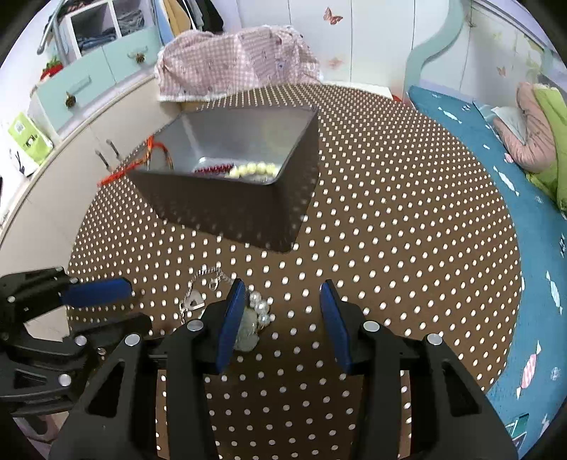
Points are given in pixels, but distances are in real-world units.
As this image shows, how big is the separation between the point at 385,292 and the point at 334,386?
70 millimetres

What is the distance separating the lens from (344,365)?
0.061m

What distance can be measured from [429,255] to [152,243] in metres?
0.238

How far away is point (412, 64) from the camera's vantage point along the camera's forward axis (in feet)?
2.963

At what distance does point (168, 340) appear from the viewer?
0.063m

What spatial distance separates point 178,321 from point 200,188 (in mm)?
94

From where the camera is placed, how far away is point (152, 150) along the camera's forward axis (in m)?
0.168

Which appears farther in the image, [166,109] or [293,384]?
[166,109]

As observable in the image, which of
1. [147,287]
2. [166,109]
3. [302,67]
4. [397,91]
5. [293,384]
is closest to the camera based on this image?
[293,384]

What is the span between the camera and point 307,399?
99 mm

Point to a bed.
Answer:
[512, 203]

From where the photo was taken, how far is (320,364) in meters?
0.111

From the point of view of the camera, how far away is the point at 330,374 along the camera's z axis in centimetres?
10.7

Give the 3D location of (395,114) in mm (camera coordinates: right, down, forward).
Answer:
(174, -180, 271)

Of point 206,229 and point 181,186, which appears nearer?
point 181,186

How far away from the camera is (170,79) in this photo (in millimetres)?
779

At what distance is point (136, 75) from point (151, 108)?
0.233m

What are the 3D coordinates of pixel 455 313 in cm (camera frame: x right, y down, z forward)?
(12.2, 5.9, 11.0)
